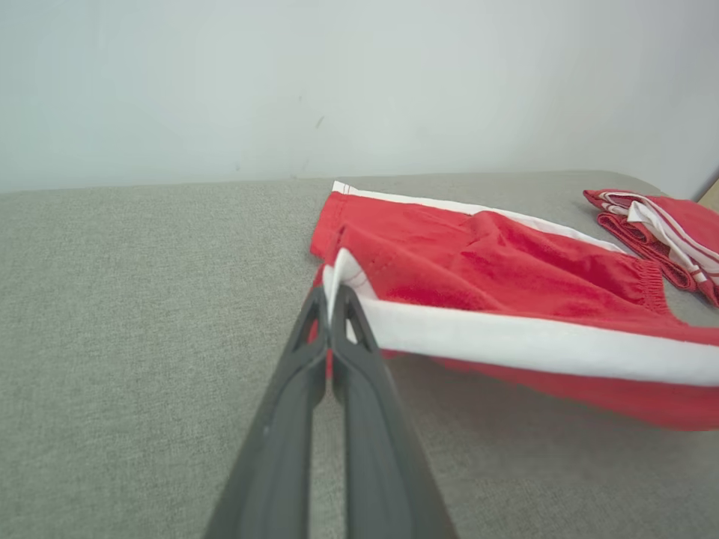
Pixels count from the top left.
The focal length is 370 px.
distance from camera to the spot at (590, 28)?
~59.1cm
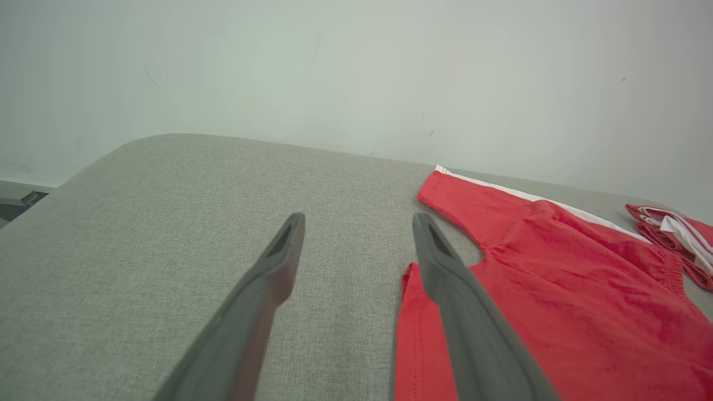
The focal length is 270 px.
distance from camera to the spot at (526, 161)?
~62.3cm
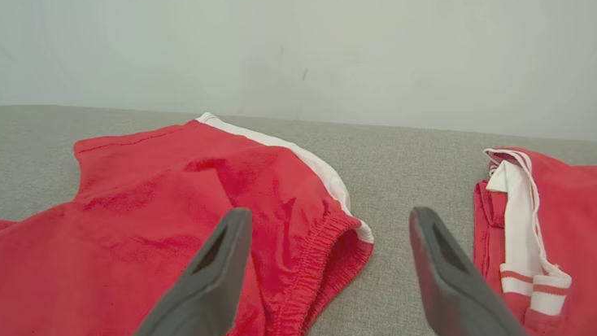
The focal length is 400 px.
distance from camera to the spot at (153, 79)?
~68.2cm
